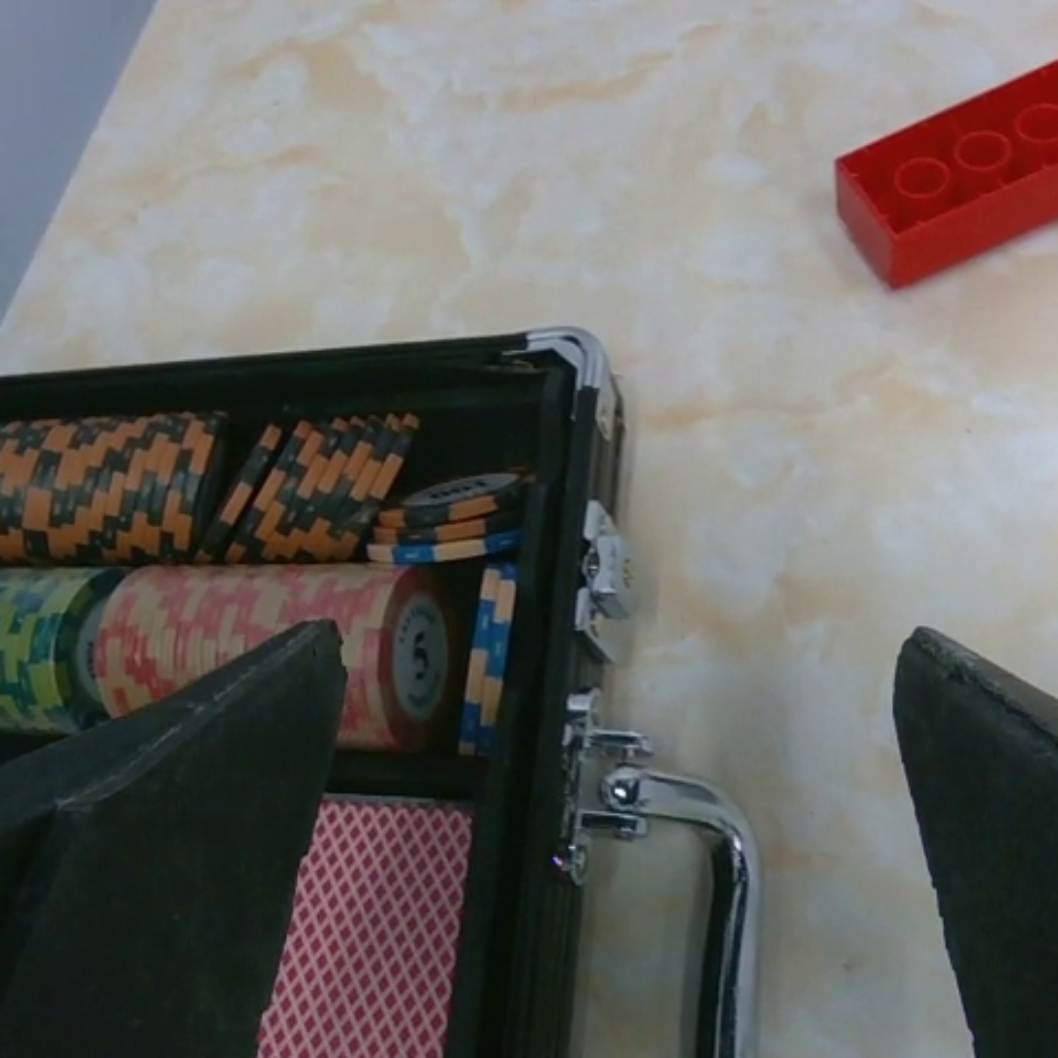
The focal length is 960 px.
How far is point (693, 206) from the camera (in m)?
0.275
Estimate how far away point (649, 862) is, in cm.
19.6
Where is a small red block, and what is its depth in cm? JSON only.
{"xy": [979, 175], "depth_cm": 23.0}
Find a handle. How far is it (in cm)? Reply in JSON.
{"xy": [653, 794], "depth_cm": 17.9}
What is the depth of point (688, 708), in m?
0.212
